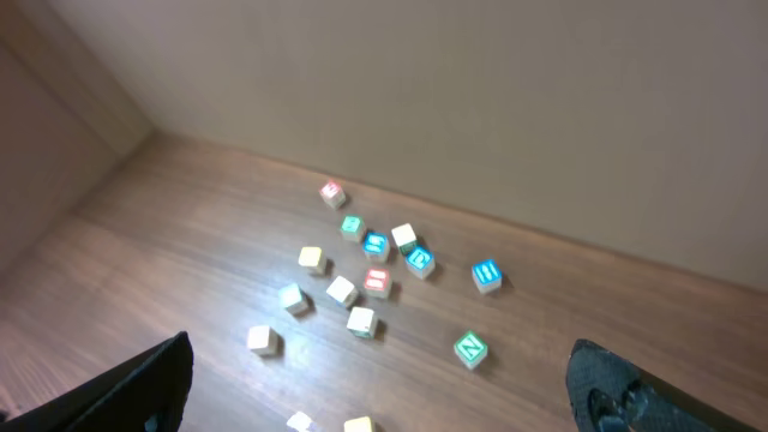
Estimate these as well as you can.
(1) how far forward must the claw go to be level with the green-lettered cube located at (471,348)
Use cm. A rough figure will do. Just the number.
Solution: 29
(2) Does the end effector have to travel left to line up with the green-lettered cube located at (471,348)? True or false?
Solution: False
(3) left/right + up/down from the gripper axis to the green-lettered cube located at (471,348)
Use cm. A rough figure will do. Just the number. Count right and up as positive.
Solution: 11, -27
